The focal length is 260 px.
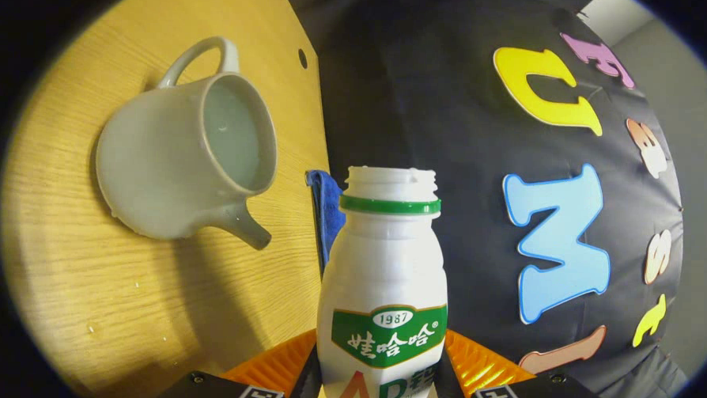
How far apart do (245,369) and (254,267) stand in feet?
0.458

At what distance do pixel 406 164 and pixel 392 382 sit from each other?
482mm

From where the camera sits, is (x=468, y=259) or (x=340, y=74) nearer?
(x=468, y=259)

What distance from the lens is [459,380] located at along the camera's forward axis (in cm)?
6.6

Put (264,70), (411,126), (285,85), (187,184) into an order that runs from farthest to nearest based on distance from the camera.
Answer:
(411,126)
(285,85)
(264,70)
(187,184)

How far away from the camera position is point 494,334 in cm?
42.5

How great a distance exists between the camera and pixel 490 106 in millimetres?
489

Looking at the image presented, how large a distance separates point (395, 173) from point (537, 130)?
583 mm

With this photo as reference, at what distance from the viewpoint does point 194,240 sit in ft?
0.475

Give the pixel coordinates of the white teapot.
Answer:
(185, 161)

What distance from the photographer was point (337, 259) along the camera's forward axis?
0.295ft

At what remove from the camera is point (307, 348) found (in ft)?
0.334

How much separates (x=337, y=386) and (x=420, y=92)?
0.609 m

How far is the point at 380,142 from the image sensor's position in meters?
0.541

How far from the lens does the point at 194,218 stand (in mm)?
98

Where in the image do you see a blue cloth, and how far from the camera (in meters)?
(323, 209), 0.392 meters

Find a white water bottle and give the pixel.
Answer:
(383, 263)

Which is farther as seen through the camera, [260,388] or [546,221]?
[546,221]

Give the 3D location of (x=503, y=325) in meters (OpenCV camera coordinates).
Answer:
(0.330, 0.314, 0.423)

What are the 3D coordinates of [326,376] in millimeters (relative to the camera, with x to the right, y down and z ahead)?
(-15, 92, 90)
